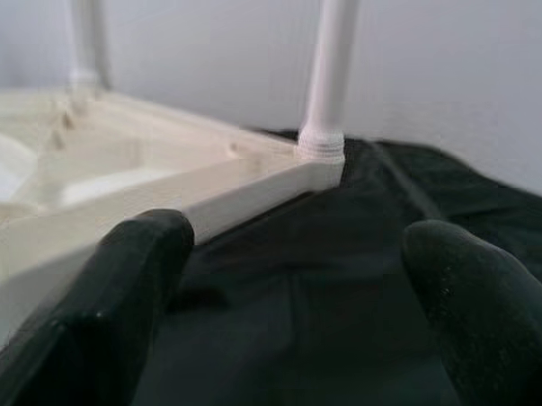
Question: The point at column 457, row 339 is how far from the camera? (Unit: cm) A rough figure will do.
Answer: 8 centimetres

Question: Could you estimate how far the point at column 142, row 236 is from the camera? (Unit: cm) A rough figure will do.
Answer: 7 centimetres

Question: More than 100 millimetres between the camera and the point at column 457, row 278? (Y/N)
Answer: N

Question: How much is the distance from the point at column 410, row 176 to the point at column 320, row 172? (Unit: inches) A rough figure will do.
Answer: 6 inches

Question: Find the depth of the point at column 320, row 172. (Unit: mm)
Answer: 387 millimetres

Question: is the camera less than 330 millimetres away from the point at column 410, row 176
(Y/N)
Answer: N

